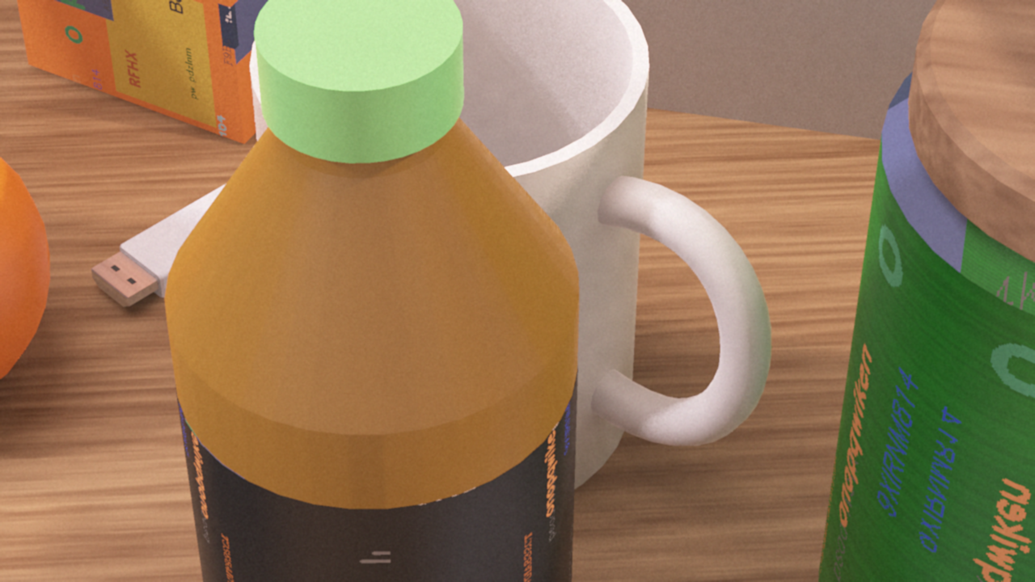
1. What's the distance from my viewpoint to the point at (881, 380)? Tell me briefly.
38.9 cm from the camera.
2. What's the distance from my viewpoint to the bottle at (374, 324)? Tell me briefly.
33.2 cm from the camera.
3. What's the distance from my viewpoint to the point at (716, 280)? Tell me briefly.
42.6 cm from the camera.
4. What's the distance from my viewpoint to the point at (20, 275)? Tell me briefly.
47.6 cm from the camera.
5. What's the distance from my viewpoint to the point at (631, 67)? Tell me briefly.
44.5 cm from the camera.
